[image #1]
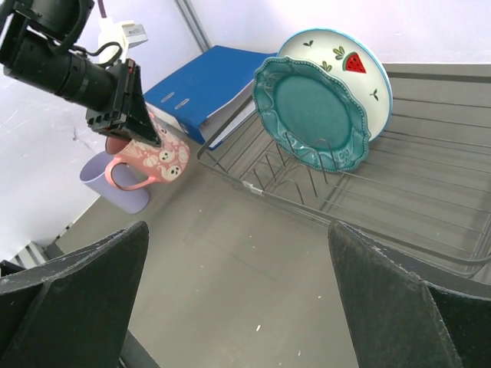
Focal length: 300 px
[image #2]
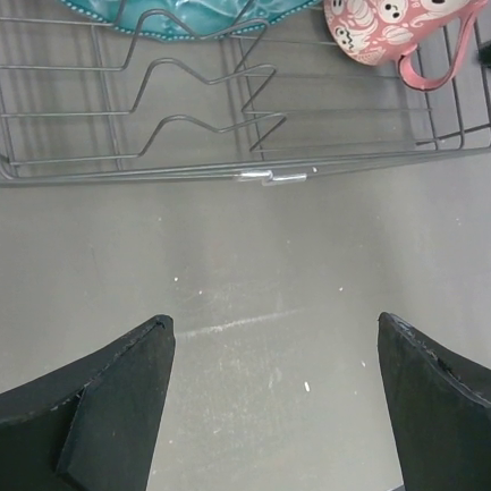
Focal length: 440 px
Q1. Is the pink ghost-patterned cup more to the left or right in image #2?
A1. right

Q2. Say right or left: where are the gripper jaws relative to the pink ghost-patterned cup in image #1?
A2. right

